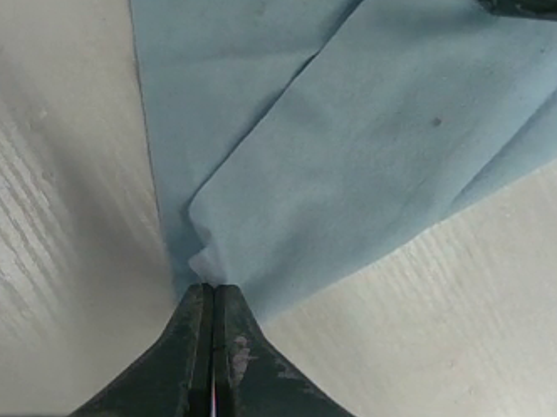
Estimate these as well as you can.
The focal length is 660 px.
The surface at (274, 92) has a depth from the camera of 151 mm.
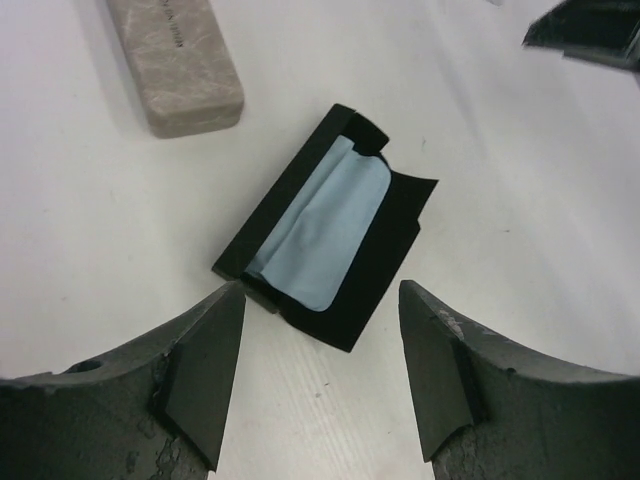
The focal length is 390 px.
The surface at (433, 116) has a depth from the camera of 367 mm.
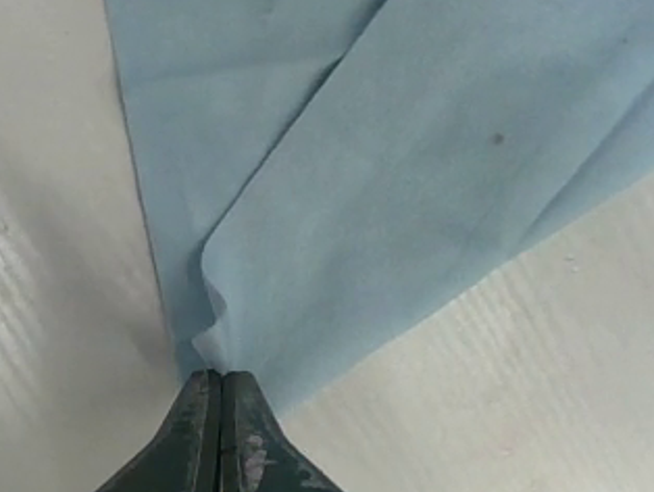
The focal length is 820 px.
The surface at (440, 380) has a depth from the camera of 168 mm.
